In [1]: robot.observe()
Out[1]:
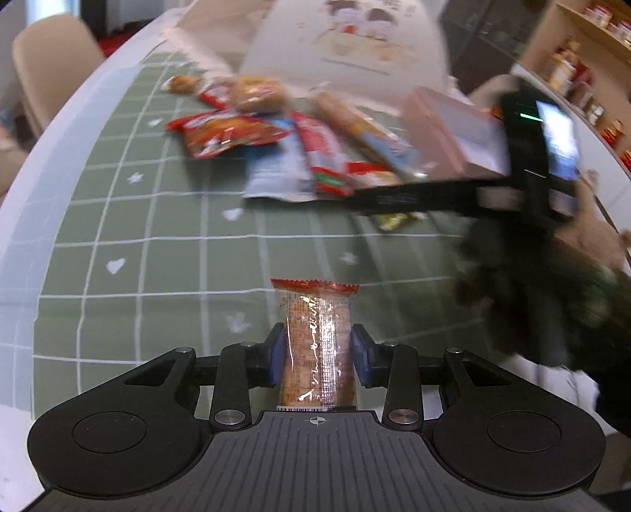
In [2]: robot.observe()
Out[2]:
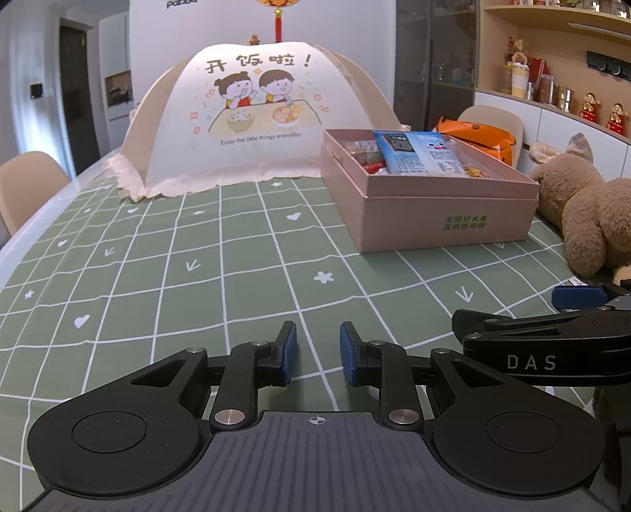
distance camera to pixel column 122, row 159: 0.554 m
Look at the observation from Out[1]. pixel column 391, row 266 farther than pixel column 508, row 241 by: 0.111 m
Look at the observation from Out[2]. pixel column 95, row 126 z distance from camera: 2.731 m
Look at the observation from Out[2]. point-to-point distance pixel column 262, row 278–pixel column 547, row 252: 0.288 m
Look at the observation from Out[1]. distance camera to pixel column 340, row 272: 0.242 m
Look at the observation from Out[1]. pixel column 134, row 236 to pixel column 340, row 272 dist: 0.175 m
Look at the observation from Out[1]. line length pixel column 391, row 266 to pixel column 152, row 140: 0.285 m
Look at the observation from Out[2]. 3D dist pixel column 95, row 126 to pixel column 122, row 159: 3.575 m
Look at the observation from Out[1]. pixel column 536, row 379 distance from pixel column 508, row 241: 0.204 m
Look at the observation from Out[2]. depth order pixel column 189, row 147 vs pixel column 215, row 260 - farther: Pixel column 189, row 147
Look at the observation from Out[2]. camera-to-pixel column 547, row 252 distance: 0.245 m
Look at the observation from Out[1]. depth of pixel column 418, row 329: 0.231 m
